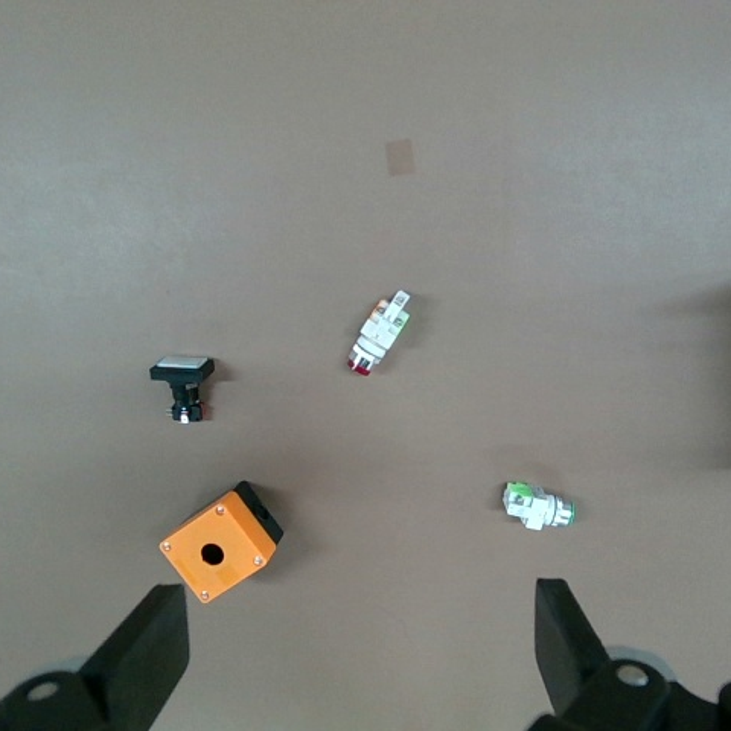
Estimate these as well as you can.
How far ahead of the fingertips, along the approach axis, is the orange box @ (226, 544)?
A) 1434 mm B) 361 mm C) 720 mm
B
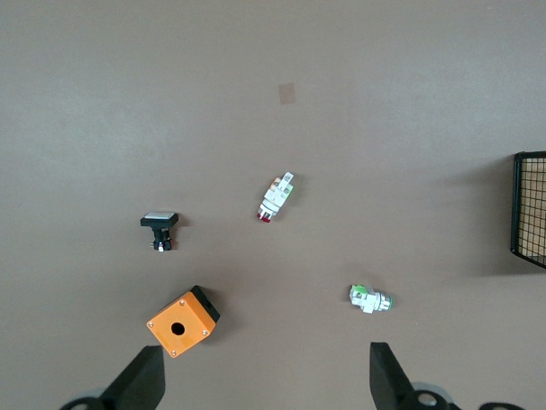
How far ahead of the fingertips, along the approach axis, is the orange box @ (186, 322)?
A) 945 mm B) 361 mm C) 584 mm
B
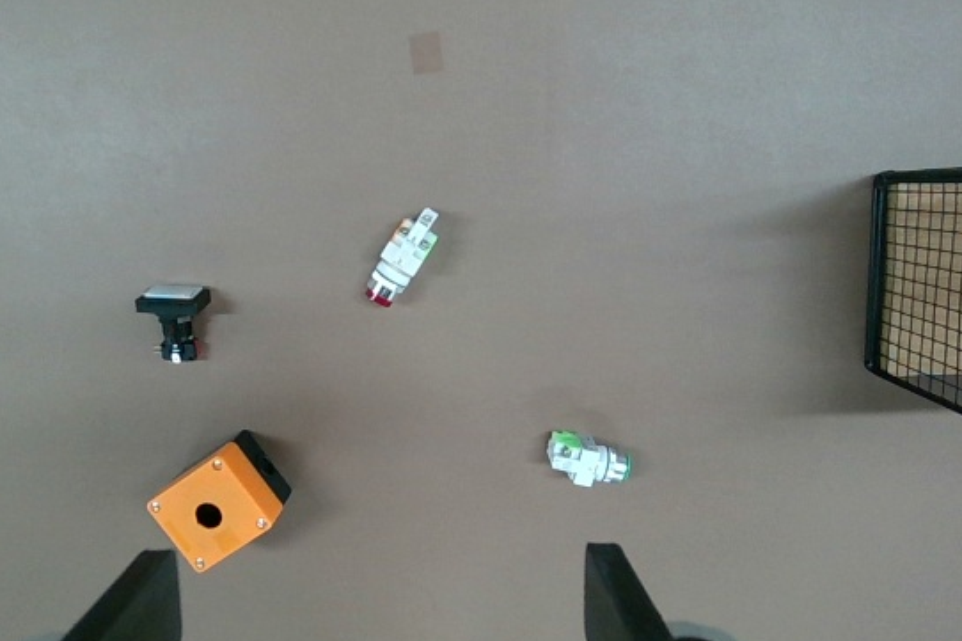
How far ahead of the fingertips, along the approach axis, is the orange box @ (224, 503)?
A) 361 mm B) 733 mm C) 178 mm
A
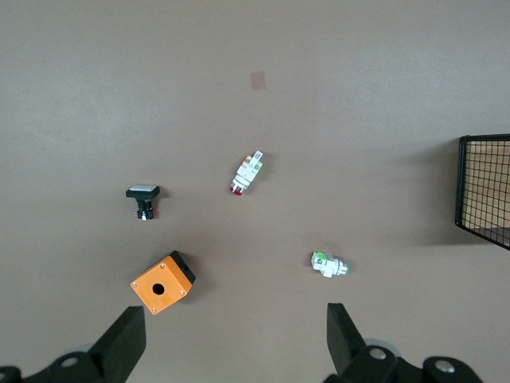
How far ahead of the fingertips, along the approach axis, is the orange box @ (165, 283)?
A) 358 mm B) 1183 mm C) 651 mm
A
